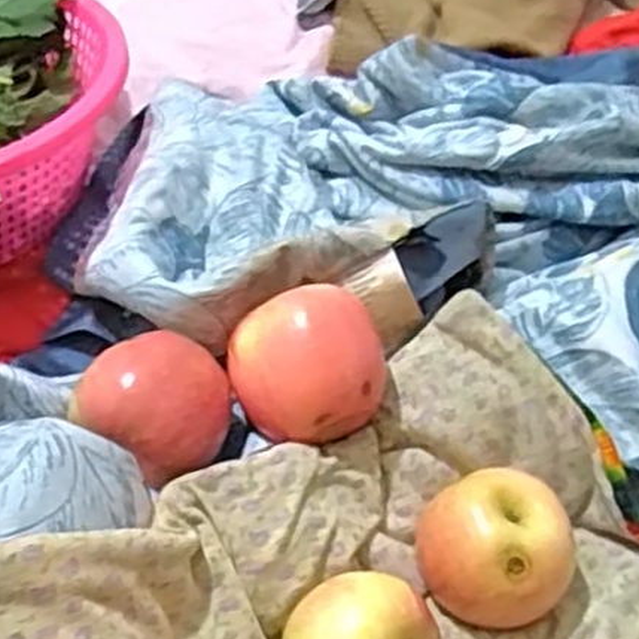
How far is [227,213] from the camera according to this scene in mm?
709

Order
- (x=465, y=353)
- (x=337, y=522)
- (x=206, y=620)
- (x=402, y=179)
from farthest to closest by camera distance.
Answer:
1. (x=402, y=179)
2. (x=465, y=353)
3. (x=337, y=522)
4. (x=206, y=620)

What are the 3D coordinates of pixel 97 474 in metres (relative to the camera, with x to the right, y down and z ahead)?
(-0.114, 0.080, 0.506)

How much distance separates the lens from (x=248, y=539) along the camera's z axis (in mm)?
558

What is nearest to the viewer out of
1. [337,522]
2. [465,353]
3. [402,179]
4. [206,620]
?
[206,620]

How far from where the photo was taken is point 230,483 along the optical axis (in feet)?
1.872

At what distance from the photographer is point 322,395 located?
59.1 cm

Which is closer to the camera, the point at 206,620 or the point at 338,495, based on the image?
the point at 206,620

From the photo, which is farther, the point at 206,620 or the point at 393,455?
the point at 393,455

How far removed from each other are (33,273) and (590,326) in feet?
1.284

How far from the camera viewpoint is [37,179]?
2.206 ft

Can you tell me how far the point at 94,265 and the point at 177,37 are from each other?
0.380 meters

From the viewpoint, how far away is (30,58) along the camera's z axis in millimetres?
771

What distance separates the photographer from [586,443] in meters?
0.630

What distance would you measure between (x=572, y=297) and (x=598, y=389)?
6.2 cm

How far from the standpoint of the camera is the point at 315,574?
1.858ft

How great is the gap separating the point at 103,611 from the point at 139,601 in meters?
0.026

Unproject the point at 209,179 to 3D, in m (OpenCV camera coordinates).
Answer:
(-0.079, -0.099, 0.708)

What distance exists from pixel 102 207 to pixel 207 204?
108 mm

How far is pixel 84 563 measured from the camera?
0.454m

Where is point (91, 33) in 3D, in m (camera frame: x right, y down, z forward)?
(-0.182, -0.229, 0.788)

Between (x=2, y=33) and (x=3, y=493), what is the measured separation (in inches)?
16.74

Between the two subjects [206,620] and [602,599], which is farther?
[602,599]
